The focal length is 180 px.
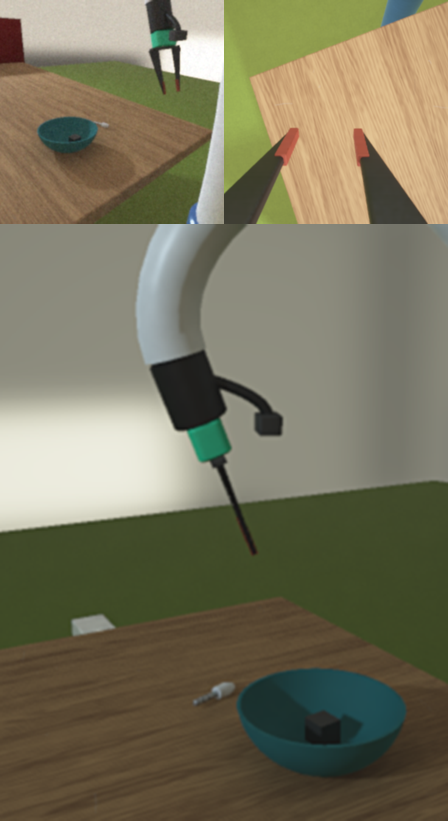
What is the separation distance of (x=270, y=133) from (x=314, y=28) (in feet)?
2.756

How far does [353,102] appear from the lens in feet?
0.805

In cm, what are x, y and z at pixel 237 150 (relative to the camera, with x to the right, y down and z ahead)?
(-54.4, 21.0, 102.9)

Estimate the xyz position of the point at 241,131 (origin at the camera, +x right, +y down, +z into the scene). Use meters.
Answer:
(-0.520, 0.104, 1.024)

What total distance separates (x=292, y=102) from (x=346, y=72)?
0.085 m

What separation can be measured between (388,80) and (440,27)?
92 mm

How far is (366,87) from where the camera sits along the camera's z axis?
24.3 centimetres

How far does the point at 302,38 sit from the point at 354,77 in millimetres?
828

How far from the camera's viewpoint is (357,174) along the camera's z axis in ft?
0.810

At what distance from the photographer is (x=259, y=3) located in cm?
99.6

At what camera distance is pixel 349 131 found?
0.247 m

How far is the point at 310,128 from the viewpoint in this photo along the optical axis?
25.3 cm

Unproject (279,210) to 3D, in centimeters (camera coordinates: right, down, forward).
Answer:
(-30.4, 53.5, 100.6)

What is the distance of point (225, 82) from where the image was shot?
3.375ft

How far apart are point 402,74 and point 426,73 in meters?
0.030

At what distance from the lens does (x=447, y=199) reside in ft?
0.765

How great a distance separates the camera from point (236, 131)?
1.027 meters
